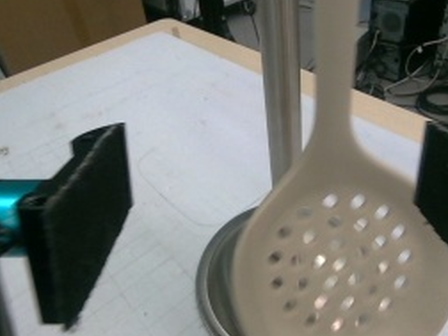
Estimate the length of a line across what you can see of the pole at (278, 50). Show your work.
Real span ≈ 1.6 cm
Edges: (262, 51), (297, 49)
Span in pixels = sqrt((297 - 262)^2 + (51 - 49)^2) = 35 px
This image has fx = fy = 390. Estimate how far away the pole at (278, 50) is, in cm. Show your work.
Depth = focal length * real span / span in pixels = 390 * 1.6 / 35 = 17.8 cm
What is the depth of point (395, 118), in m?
0.466
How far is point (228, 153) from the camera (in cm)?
42.4
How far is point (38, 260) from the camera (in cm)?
6.5
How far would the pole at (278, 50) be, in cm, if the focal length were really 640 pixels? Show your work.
Depth = focal length * real span / span in pixels = 640 * 1.6 / 35 = 29.3 cm
